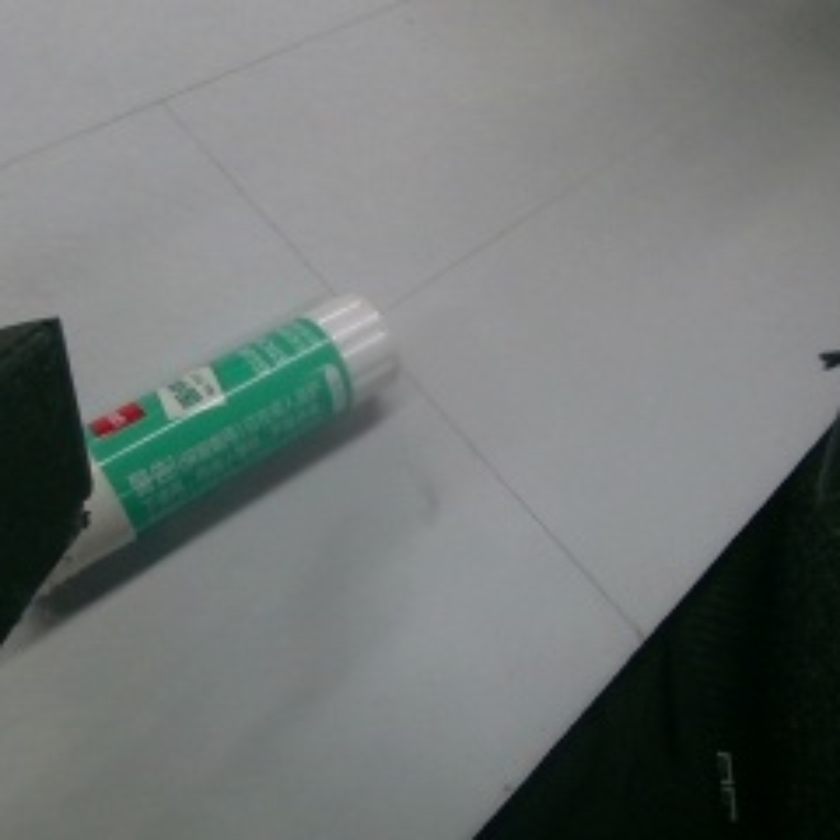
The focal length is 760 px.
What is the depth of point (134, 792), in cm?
14.6
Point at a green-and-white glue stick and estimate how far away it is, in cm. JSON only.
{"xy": [208, 425], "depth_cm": 15.7}
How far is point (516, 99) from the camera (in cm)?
25.6
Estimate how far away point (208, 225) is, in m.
0.206
